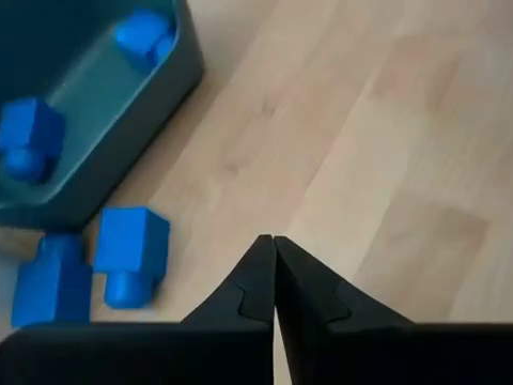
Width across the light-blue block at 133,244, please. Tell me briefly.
The width of the light-blue block at 133,244 is 4.3 cm.
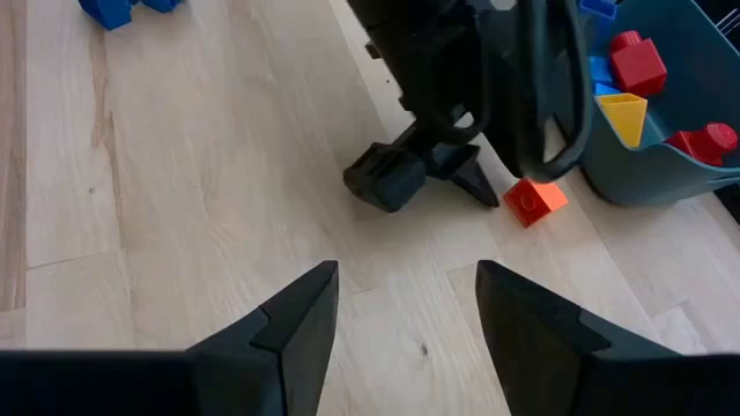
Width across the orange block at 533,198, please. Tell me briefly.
The width of the orange block at 533,198 is 3.6 cm.
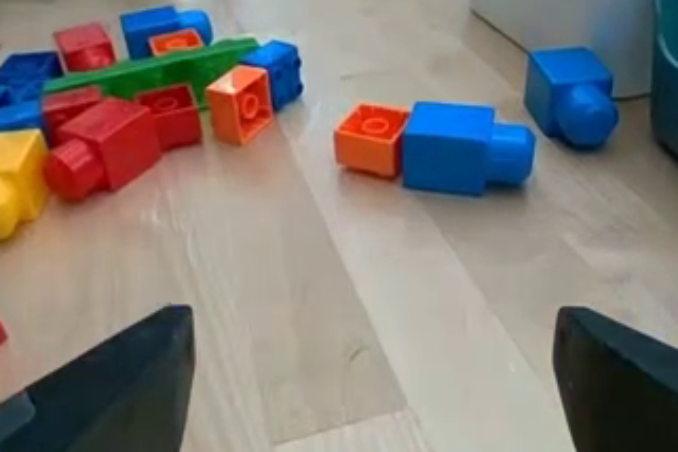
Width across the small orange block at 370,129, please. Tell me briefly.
The width of the small orange block at 370,129 is 3.5 cm.
